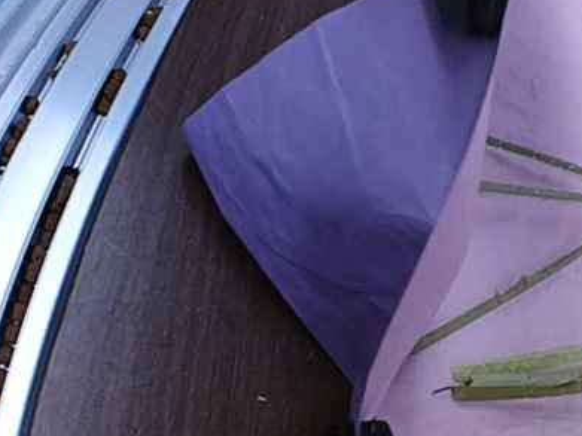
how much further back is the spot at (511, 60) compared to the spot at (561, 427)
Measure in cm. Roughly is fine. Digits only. 11
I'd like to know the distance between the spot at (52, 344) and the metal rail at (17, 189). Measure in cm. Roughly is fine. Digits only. 6
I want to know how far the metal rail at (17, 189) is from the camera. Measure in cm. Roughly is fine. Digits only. 18
